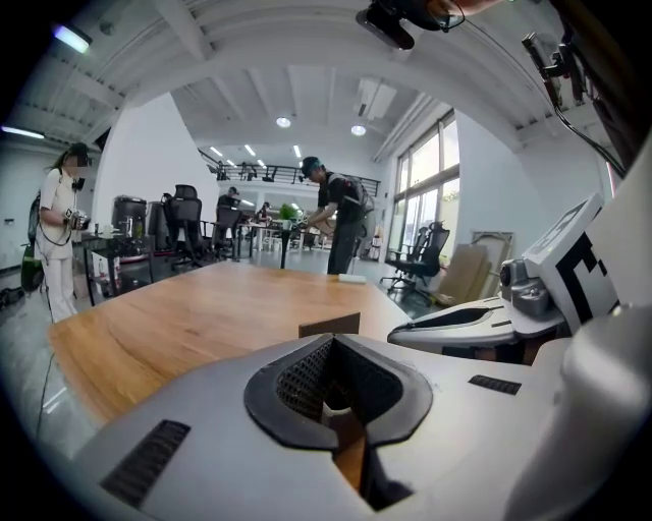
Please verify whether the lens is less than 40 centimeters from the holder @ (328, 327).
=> Yes
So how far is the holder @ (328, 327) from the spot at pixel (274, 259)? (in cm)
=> Approx. 344.3 centimeters
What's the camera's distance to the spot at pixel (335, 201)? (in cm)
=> Approx. 141.3 centimeters
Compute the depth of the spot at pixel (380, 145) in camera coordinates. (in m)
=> Approx. 5.010 meters
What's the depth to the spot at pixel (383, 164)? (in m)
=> Approx. 5.530 meters
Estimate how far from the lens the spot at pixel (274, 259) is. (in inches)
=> Approx. 132.7 inches
